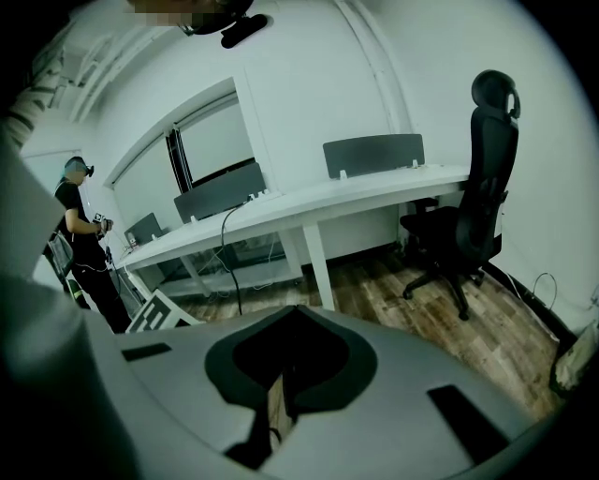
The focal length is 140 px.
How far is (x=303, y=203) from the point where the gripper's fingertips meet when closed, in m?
0.323

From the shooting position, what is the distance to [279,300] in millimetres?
1068

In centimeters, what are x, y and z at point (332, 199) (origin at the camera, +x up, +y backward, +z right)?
(10.9, -38.5, 9.5)

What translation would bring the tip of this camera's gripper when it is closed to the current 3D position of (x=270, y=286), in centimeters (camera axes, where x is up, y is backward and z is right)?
(-38.7, -114.5, -24.7)

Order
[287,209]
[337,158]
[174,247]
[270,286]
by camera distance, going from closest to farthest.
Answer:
[287,209] → [174,247] → [337,158] → [270,286]

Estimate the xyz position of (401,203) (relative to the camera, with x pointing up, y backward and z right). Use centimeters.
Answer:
(28.6, -101.9, 85.1)

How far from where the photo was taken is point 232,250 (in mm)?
1511

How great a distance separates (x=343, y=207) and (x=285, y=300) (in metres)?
0.890

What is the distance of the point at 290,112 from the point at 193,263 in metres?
1.909

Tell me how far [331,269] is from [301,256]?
307mm

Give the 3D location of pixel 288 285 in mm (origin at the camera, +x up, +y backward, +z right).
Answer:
(-412, -1207, -87)

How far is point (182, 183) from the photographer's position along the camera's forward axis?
1.084 m

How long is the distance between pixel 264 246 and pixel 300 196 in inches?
40.34

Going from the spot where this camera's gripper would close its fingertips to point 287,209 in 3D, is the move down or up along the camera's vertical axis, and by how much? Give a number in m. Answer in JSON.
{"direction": "up", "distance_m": 0.135}

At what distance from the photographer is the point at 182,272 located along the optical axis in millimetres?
1790

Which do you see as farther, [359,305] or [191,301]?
[191,301]

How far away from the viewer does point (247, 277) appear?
139.1 centimetres

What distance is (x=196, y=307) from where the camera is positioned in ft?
3.821

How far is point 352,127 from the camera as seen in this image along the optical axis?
0.835 meters

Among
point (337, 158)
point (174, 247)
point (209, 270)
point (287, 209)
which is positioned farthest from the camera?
point (209, 270)

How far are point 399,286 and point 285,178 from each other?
1.132 meters

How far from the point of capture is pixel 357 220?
1.126 metres

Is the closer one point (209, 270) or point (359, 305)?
point (359, 305)

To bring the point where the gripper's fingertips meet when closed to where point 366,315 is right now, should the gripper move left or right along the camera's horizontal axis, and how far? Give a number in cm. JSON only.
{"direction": "right", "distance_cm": 42.8}

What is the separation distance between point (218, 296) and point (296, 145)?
1509 millimetres

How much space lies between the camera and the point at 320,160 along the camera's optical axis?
93.1cm
